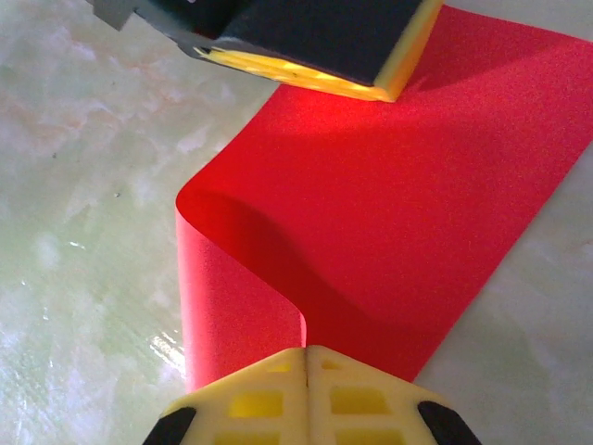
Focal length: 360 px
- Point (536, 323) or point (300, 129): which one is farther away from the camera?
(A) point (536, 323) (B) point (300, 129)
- B
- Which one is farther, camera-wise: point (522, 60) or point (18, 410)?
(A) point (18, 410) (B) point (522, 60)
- A
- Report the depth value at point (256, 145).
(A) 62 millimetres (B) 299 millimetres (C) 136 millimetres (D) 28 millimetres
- C
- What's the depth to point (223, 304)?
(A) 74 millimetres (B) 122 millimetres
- B
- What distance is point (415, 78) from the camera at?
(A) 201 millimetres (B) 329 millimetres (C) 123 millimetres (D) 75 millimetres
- C
